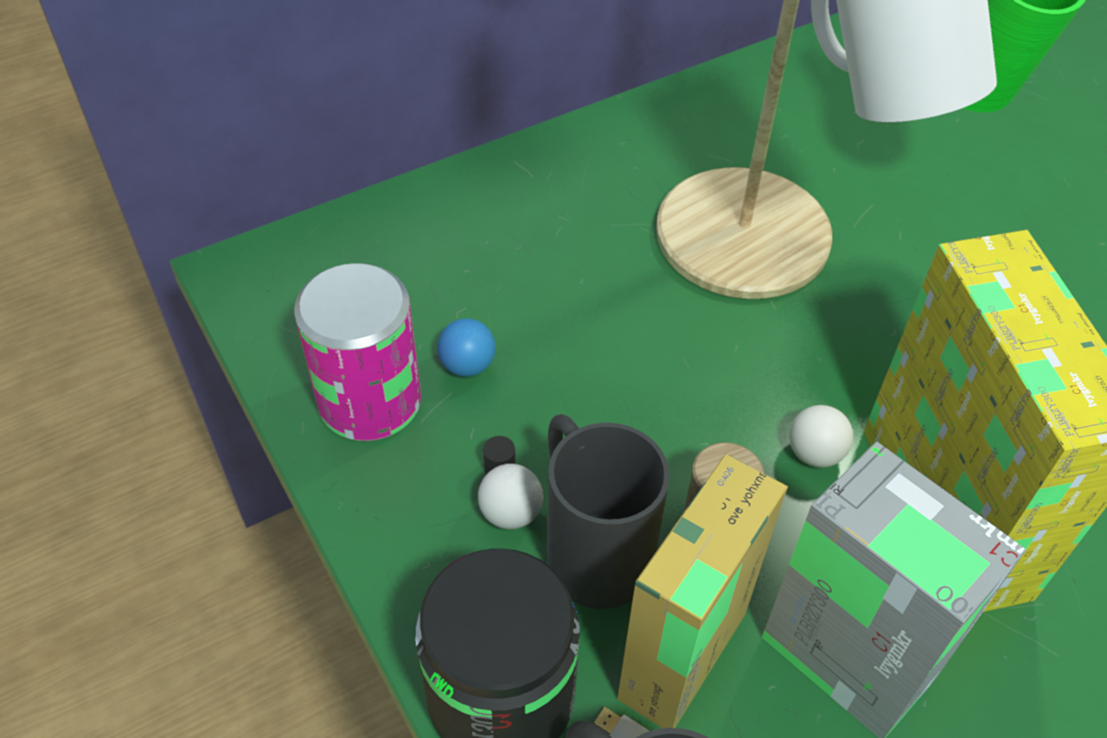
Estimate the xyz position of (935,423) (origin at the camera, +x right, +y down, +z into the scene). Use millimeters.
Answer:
(236, 34, 700)

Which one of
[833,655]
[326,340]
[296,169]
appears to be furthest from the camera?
[296,169]

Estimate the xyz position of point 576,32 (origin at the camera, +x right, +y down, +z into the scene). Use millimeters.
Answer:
(24, -347, 1166)

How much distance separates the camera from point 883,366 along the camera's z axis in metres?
0.847

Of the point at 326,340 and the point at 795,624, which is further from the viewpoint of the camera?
the point at 326,340

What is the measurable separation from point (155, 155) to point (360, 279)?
0.370 m

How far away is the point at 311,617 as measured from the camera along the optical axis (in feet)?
4.598

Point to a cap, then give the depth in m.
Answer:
(498,453), 0.764 m

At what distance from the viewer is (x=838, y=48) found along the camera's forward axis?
68.2cm

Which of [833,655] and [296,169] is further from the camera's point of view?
[296,169]

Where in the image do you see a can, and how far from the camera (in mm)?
(360, 350), 715 mm

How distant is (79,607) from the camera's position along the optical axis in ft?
4.610

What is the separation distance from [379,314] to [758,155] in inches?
12.65

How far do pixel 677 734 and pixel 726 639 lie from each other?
0.474 ft

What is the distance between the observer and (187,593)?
141.9cm

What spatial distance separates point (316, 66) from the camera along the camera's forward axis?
1.029 m

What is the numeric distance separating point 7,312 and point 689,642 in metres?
1.451

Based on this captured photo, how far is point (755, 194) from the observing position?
2.906 ft

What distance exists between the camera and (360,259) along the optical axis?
0.906 meters
